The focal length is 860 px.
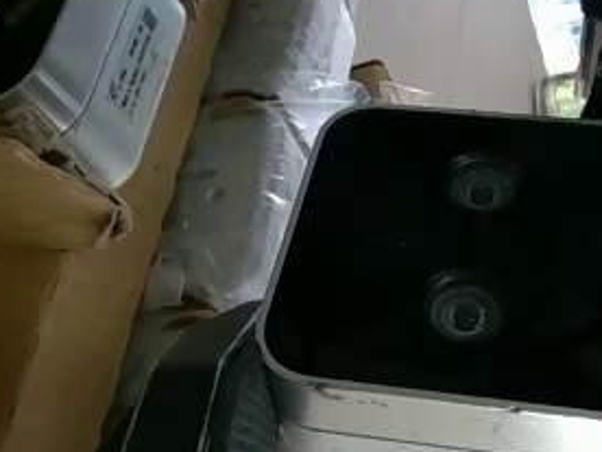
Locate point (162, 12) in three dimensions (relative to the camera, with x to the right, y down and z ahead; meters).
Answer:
(-0.022, -0.035, 0.146)

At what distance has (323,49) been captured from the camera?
21.0cm

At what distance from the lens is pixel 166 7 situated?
148 mm

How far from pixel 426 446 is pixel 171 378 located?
0.03 m

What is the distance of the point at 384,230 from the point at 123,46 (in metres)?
0.06

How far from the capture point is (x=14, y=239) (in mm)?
133

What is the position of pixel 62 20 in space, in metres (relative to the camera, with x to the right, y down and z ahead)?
(-0.032, -0.028, 0.121)

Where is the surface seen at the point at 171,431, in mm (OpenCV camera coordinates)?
(-11, 17, 72)

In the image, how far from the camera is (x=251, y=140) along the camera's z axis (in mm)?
186

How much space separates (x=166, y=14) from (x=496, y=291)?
83 millimetres

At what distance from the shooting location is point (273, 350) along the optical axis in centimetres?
9.0

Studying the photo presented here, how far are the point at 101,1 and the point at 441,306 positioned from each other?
7.2cm

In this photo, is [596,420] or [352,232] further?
[352,232]

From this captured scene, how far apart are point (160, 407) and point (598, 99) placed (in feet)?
0.40

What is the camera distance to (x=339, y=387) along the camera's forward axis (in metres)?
0.09

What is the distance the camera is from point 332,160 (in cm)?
10.8

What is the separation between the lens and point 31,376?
0.391ft

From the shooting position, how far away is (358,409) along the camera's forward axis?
0.285ft

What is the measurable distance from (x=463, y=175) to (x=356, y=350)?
0.03 metres
